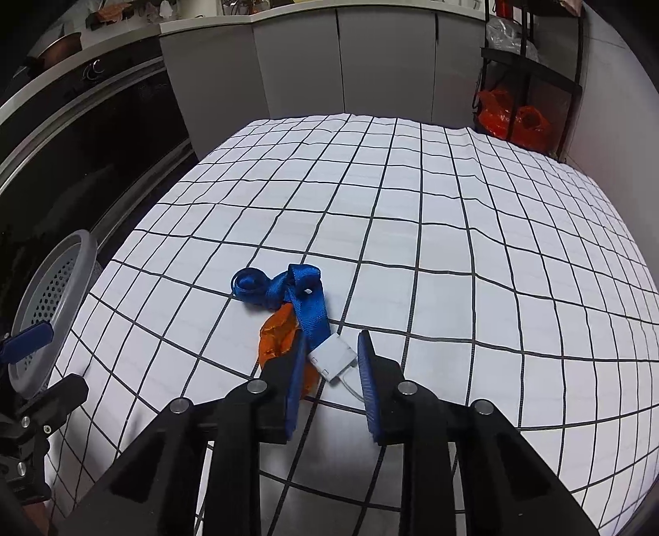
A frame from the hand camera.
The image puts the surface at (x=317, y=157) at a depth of 27 centimetres.
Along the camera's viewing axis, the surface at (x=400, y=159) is 25 centimetres out.
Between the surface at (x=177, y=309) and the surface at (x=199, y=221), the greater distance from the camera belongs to the surface at (x=199, y=221).
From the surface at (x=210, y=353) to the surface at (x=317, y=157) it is 24 centimetres.
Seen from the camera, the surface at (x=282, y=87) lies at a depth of 83 centimetres.
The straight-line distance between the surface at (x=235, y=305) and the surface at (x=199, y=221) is 12 centimetres.
